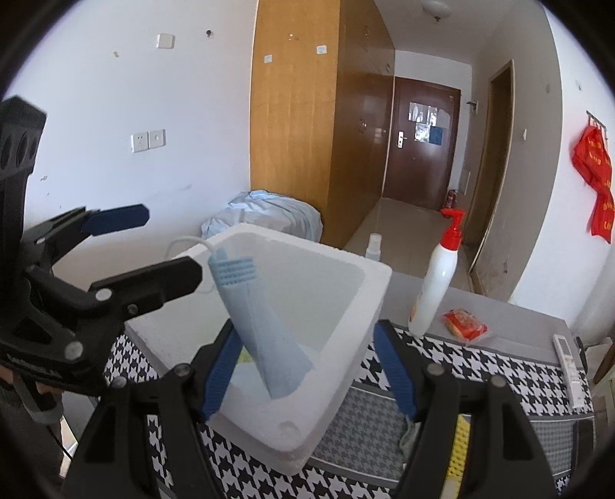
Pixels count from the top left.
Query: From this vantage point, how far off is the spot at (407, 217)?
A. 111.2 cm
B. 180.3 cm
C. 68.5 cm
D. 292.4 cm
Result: D.
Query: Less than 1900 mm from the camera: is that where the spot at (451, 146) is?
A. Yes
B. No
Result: B.
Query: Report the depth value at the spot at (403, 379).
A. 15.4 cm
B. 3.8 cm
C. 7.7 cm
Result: C.
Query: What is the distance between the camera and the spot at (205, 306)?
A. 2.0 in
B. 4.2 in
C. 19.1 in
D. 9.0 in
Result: D.
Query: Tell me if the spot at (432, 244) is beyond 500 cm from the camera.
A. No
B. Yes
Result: A.
